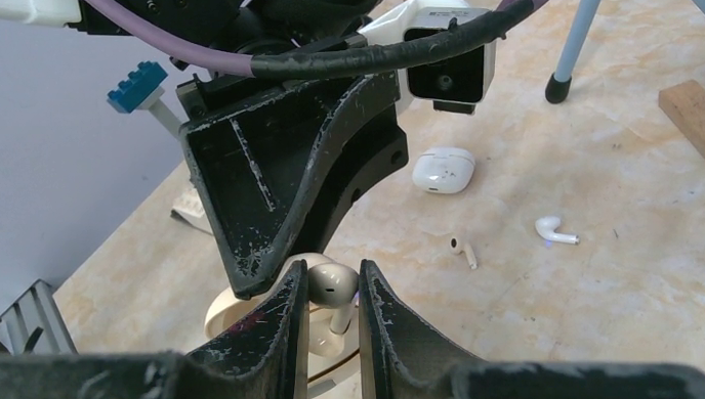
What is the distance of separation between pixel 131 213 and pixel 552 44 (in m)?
0.646

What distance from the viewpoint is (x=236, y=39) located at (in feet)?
0.798

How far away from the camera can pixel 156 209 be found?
0.627 m

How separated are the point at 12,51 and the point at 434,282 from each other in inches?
23.41

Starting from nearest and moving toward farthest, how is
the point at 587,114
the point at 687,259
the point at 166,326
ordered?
the point at 687,259 < the point at 587,114 < the point at 166,326

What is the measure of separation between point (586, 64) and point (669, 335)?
0.271m

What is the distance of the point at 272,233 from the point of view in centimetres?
16.0

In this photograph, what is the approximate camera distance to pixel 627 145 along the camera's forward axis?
1.141 feet

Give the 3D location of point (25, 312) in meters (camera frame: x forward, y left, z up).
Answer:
(0.609, 0.460, -0.159)

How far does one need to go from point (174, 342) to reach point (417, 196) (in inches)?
11.03

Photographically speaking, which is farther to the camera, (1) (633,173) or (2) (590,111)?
(2) (590,111)

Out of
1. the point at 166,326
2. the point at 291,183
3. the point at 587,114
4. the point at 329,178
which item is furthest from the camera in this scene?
the point at 166,326

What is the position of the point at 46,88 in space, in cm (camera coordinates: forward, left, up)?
(59.1, 41.1, 14.9)

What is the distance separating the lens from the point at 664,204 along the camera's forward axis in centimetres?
30.5

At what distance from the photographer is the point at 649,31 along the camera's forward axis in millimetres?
415

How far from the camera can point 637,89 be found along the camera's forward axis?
379 mm

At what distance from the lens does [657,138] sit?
0.340 metres

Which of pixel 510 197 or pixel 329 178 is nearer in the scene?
pixel 329 178

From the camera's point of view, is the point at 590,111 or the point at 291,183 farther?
the point at 590,111

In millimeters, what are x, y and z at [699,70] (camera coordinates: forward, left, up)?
(363, -284, 106)

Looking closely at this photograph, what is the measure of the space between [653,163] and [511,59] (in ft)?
0.664

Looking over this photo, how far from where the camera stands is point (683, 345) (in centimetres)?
24.8

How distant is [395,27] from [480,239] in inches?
7.75
